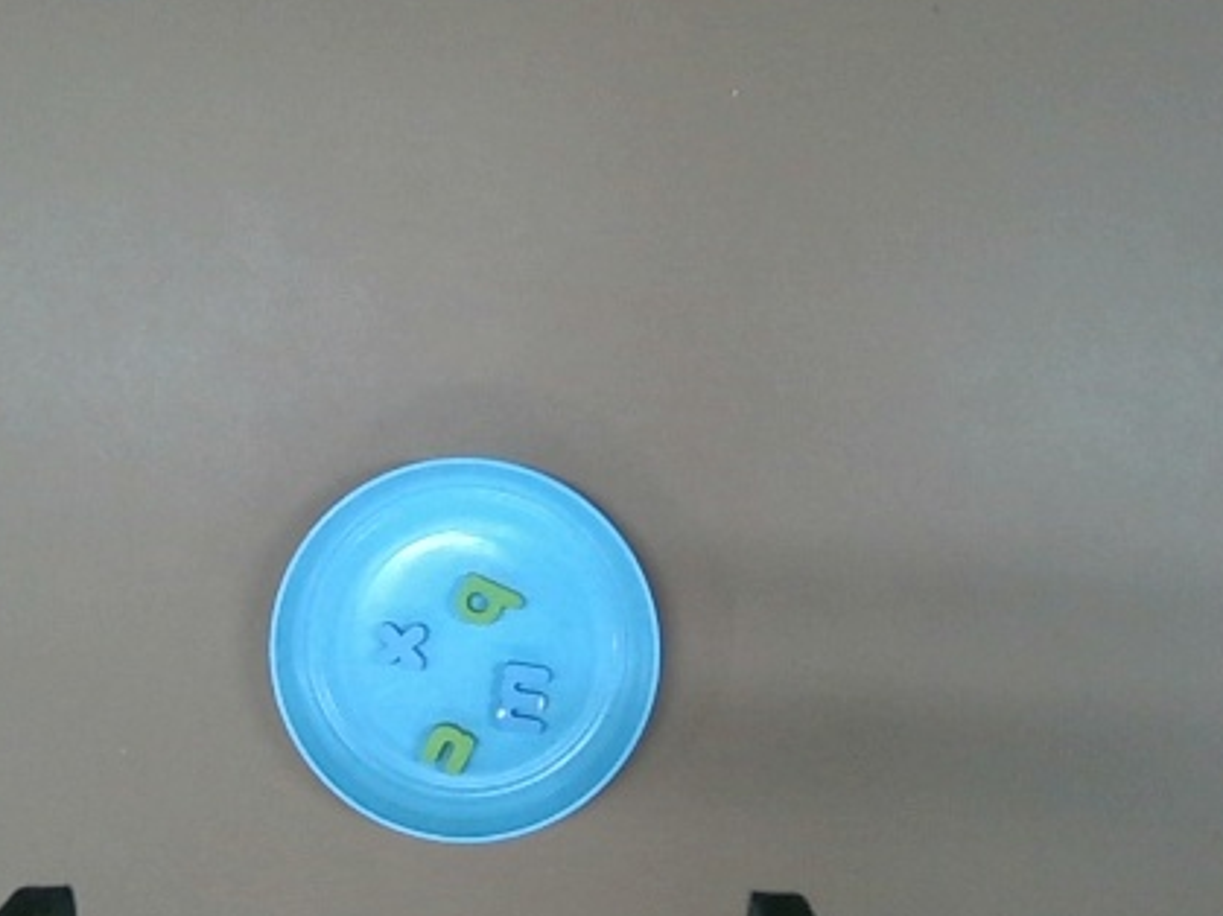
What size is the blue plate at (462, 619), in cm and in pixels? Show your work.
Physical size ≈ 19.8 cm
Edge pixels: (329, 513), (602, 785)
Size in the image = √((602 - 329)² + (785 - 513)²) = 385 px
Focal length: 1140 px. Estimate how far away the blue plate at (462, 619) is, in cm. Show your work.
Distance from the camera = focal length × physical size / size in the image = 1140 × 19.8 / 385 = 58.6 cm
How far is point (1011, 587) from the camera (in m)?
0.594
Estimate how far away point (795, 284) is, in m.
0.586
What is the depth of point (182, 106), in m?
0.587
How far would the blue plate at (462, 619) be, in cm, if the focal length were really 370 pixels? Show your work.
Distance from the camera = focal length × physical size / size in the image = 370 × 19.8 / 385 = 19.0 cm
